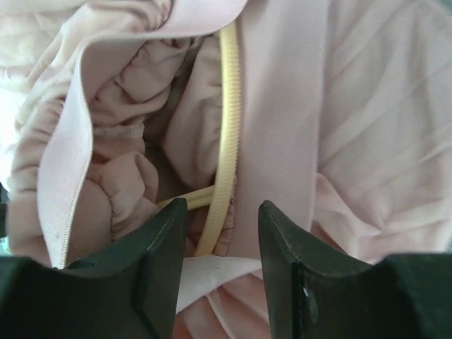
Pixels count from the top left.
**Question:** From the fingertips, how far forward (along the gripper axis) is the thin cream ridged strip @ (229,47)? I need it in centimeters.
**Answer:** Roughly 5.2 cm ahead of the tips.

